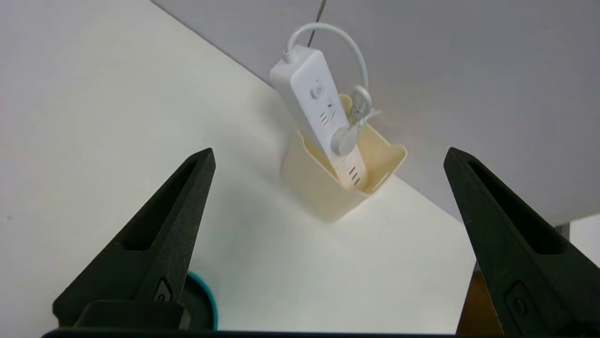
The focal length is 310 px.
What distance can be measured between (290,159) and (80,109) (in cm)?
31.1

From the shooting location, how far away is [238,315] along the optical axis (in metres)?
0.37

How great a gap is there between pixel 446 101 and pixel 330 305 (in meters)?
0.30

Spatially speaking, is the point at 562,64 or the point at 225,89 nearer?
the point at 562,64

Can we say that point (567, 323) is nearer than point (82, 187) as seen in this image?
Yes

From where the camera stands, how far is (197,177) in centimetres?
9.9

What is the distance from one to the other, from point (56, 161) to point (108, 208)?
0.306 feet

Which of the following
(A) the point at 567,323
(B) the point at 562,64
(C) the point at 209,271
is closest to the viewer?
(A) the point at 567,323

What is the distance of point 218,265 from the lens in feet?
1.28

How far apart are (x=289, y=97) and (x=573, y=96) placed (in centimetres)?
27.8

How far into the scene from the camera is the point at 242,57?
0.53 meters

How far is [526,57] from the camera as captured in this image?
0.29 m

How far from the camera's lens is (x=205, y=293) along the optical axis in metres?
0.31

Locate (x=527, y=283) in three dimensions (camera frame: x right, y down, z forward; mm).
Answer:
(53, 26, 71)

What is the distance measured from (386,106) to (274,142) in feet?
0.60

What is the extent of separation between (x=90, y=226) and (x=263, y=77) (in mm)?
343

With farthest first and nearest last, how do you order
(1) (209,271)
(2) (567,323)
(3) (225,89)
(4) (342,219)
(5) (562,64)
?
1. (3) (225,89)
2. (4) (342,219)
3. (1) (209,271)
4. (5) (562,64)
5. (2) (567,323)

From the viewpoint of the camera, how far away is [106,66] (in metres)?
0.47

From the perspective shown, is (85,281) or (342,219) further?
(342,219)

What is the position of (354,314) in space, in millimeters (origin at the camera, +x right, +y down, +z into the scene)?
(70, 194, 408)

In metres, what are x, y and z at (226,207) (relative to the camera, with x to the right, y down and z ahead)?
(-0.107, 0.052, 0.426)

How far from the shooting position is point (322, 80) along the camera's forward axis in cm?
31.3

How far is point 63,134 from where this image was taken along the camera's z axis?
40.8 centimetres
